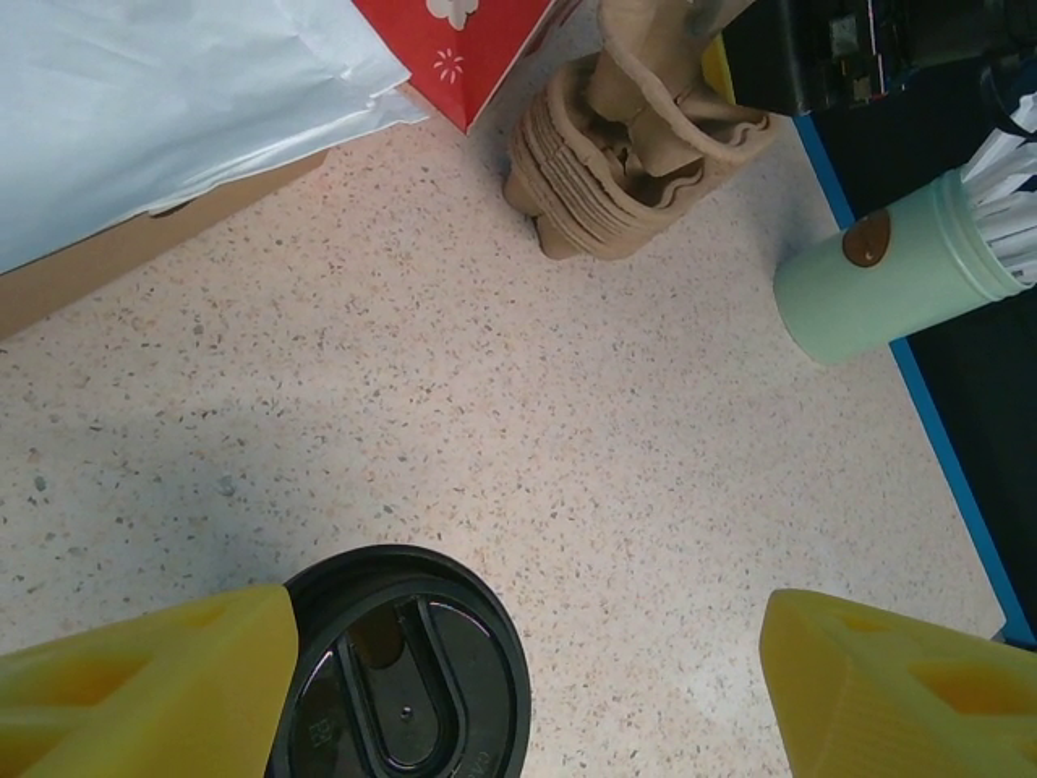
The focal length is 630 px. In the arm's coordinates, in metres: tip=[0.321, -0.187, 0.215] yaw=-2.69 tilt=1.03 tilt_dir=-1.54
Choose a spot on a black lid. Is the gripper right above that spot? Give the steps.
Black lid: at (412, 676)
Where the gripper would land: (345, 639)
Error right in the picture ≈ 0.022 m
Error up in the picture ≈ -0.008 m
Picture right, in the arm's axes = (cos(yaw), sin(yaw)) = (cos(-2.69), sin(-2.69)) = (-0.900, -0.436)
Picture up, in the arm's axes = (-sin(yaw), cos(yaw)) = (0.436, -0.900)
Move = error right × picture right + error up × picture up = 0.022 × (-0.900, -0.436) + (-0.008) × (0.436, -0.900) = (-0.023, -0.002) m
Goal = tip + move = (0.321, -0.187) + (-0.023, -0.002) = (0.298, -0.189) m
Length of the move = √((-0.023)² + (-0.002)²) = 0.023 m
Lined up (within 0.02 m)? 0.023 ≥ 0.02, so no
